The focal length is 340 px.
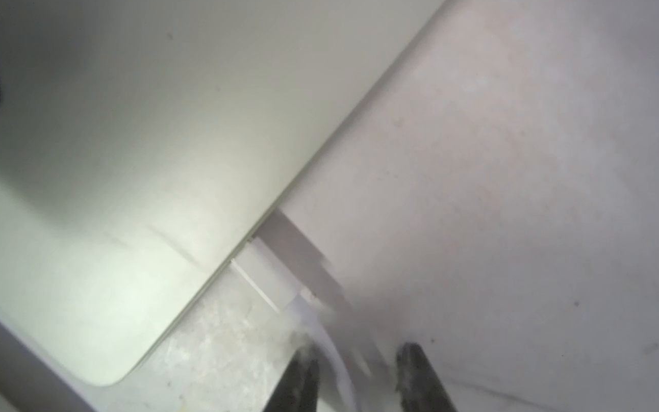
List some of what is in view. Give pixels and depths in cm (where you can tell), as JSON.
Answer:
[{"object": "charger cable", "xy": [330, 349]}, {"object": "white charger plug", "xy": [269, 273], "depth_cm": 9.8}, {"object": "marble tabletop", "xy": [613, 110], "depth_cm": 8.3}]

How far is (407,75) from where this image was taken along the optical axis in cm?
8.6

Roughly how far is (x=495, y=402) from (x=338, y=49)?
0.327 feet

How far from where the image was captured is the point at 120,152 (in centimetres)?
8.4

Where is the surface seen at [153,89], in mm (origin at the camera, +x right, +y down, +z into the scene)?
(-41, -26, 81)

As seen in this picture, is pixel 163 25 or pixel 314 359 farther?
pixel 314 359

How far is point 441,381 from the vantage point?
0.100 m

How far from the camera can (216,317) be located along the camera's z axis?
10.2cm

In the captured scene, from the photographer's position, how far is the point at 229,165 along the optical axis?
0.084m

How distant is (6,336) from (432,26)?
5.54 inches

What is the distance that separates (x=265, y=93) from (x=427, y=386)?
0.072m

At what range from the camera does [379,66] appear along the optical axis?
78 millimetres

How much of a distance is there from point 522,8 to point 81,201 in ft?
0.386

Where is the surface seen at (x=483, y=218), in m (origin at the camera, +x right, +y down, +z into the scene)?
(0.042, 0.003, 0.091)

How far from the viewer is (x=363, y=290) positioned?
0.319ft

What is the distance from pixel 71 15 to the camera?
79 millimetres
